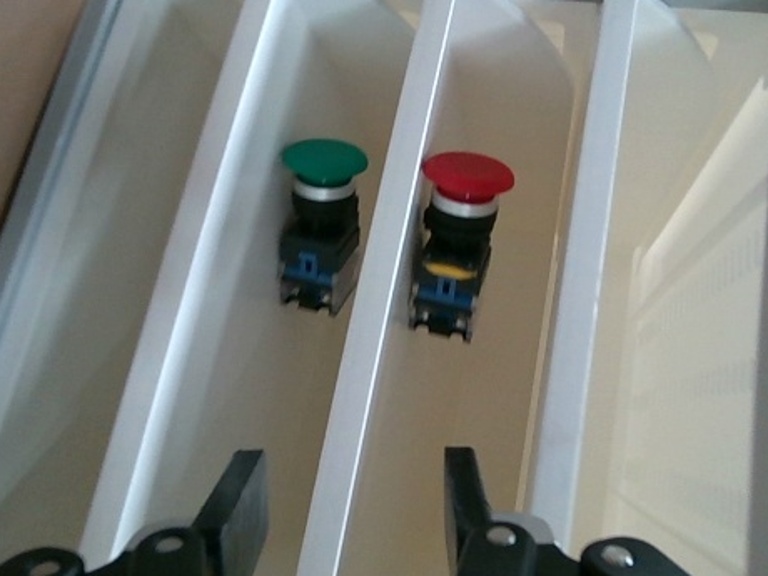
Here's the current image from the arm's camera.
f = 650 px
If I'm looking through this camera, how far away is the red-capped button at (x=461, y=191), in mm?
257 millimetres
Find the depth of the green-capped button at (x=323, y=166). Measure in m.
0.282 metres
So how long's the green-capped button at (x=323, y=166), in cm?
3.6 centimetres
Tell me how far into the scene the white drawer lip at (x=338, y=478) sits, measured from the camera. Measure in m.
0.204 metres
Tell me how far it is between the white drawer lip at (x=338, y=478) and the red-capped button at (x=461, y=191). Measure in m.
0.117 metres
